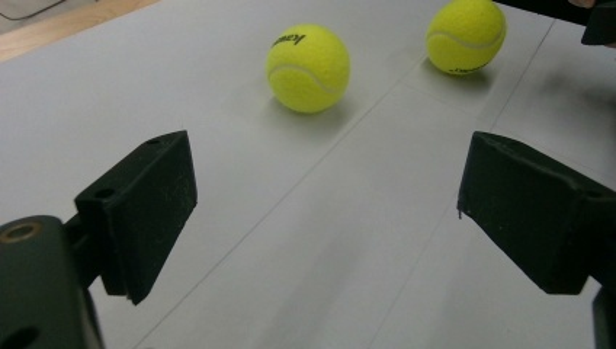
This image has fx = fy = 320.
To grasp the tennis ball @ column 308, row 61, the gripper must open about 6 cm.
